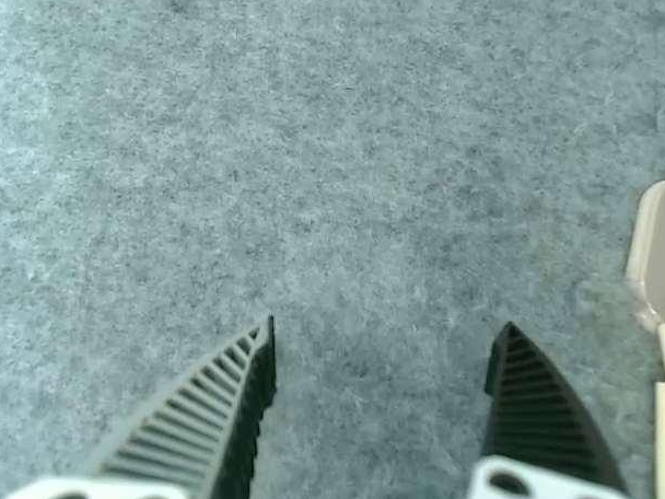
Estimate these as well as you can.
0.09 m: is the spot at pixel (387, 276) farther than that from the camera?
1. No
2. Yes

2.

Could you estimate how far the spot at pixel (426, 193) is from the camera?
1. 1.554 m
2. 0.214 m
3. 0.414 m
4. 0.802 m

2.

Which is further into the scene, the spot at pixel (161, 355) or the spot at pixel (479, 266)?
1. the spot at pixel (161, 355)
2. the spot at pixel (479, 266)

2.

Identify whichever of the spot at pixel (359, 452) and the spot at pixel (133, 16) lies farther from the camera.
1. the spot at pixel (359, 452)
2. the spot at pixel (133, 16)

2.

